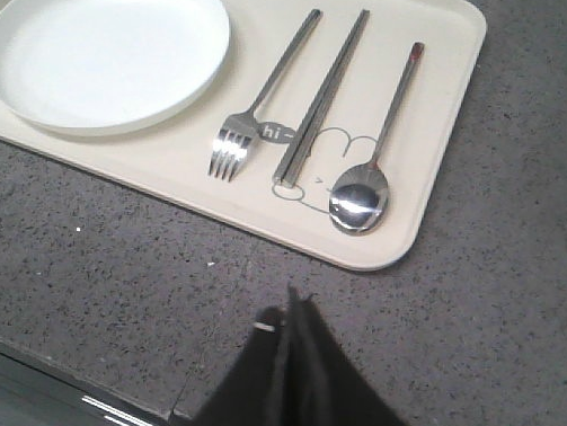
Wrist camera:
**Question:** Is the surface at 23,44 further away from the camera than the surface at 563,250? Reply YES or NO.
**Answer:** YES

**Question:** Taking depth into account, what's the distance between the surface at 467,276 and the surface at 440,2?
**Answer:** Around 24.3 cm

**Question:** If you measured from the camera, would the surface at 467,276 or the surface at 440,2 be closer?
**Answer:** The surface at 467,276

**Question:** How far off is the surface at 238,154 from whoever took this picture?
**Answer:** Around 37.8 cm

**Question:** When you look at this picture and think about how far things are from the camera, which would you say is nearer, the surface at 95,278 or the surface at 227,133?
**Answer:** The surface at 95,278

